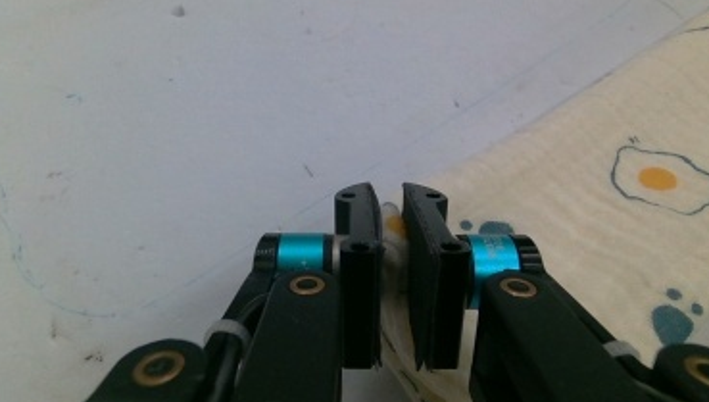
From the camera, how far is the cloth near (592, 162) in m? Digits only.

0.138

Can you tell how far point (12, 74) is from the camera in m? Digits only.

0.162

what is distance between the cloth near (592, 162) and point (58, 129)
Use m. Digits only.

0.188

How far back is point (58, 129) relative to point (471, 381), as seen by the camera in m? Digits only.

0.074

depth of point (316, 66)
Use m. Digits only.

0.171

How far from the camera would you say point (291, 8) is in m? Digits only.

0.188

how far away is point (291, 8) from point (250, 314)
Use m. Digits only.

0.158

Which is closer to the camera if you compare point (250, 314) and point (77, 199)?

point (250, 314)

